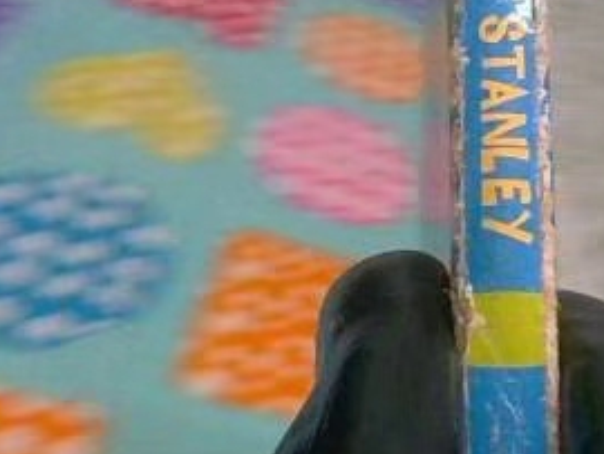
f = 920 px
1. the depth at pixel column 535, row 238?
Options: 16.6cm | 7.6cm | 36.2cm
7.6cm
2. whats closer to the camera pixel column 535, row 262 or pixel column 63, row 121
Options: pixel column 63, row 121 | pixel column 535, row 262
pixel column 535, row 262
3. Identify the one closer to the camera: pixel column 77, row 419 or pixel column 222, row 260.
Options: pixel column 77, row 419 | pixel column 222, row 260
pixel column 77, row 419
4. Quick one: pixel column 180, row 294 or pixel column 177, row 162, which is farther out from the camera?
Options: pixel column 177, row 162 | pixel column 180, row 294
pixel column 177, row 162
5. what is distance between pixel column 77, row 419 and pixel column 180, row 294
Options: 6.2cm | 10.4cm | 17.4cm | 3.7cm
10.4cm
